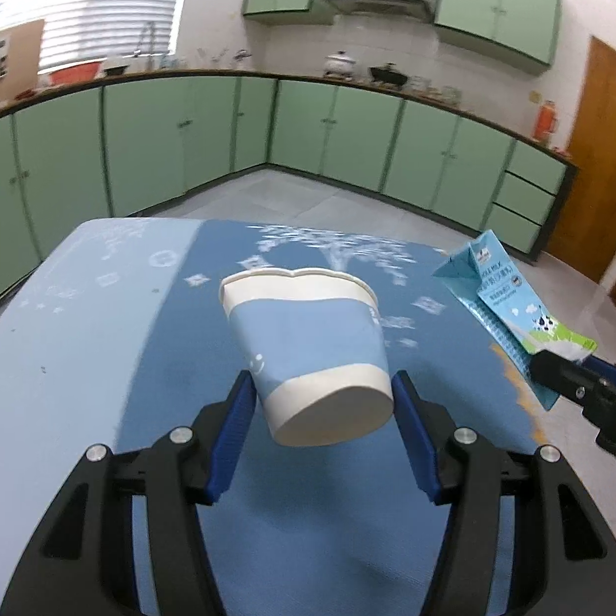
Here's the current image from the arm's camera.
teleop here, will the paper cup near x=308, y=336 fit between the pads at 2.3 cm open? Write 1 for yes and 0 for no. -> 0
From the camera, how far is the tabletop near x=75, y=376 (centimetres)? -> 17.3 cm
